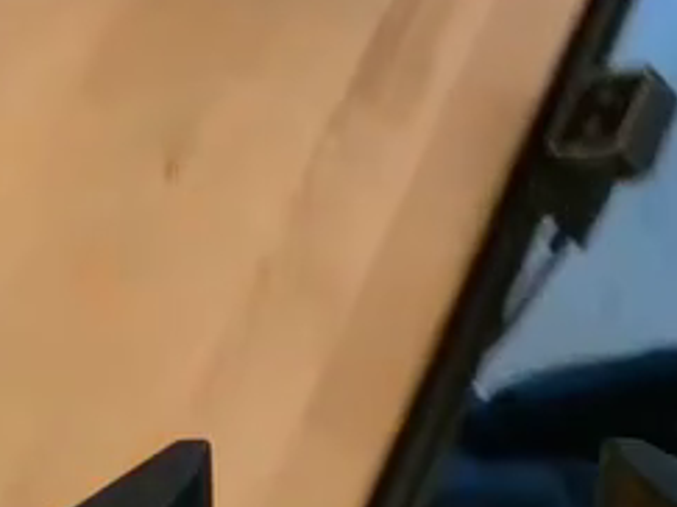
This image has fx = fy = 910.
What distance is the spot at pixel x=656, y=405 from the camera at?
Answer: 103.9cm.
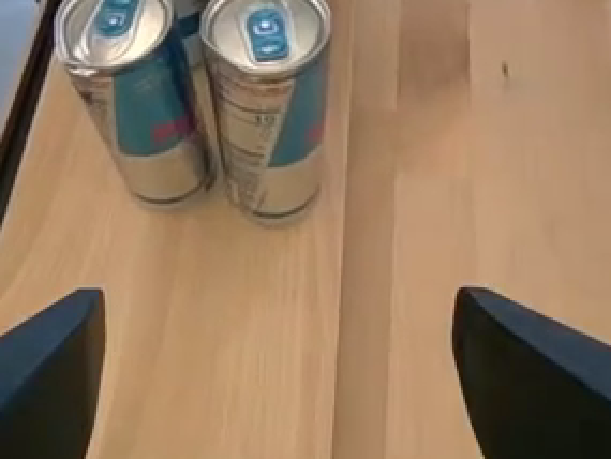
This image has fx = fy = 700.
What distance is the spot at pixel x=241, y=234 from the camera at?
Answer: 37.9cm.
